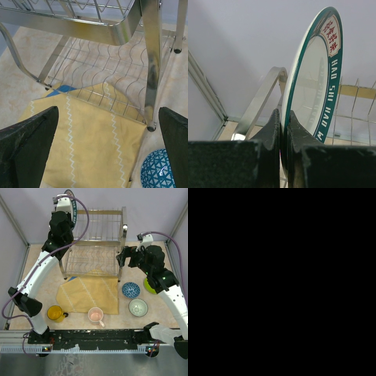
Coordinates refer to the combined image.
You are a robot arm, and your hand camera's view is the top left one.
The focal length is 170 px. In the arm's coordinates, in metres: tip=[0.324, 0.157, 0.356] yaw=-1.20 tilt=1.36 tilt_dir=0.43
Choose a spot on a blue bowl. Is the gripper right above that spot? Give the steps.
Blue bowl: at (158, 173)
Going straight down, the gripper lands at: (141, 151)
Offset right in the image ≈ 0.039 m
Offset up in the image ≈ -0.052 m
Image right, in the arm's axes = (cos(yaw), sin(yaw)) = (cos(-1.20), sin(-1.20)) = (0.362, -0.932)
Image up, in the arm's axes = (-sin(yaw), cos(yaw)) = (0.932, 0.362)
Move = offset right × image right + offset up × image up = 0.039 × (0.362, -0.932) + (-0.052) × (0.932, 0.362) = (-0.034, -0.055) m
Target = tip + move = (0.324, 0.157) + (-0.034, -0.055) = (0.290, 0.102) m
Length of the move = √((-0.034)² + (-0.055)²) = 0.065 m
Lined up (within 0.02 m)? 0.065 ≥ 0.02, so no
